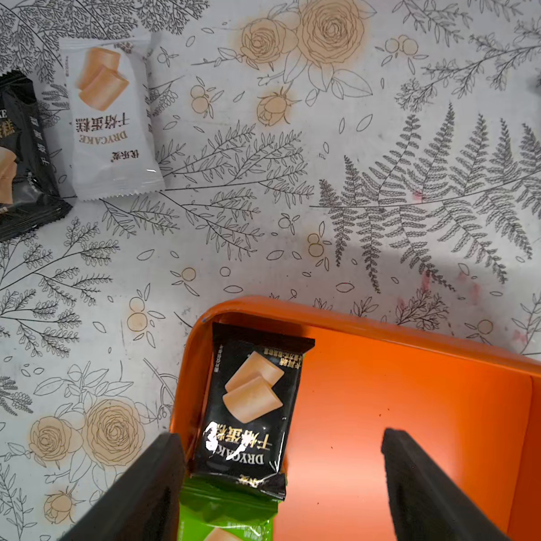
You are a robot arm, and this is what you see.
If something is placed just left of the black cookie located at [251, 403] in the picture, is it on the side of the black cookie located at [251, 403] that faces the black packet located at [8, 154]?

yes

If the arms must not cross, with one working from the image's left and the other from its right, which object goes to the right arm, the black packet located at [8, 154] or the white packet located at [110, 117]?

the white packet

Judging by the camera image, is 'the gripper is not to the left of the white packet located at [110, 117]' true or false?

true

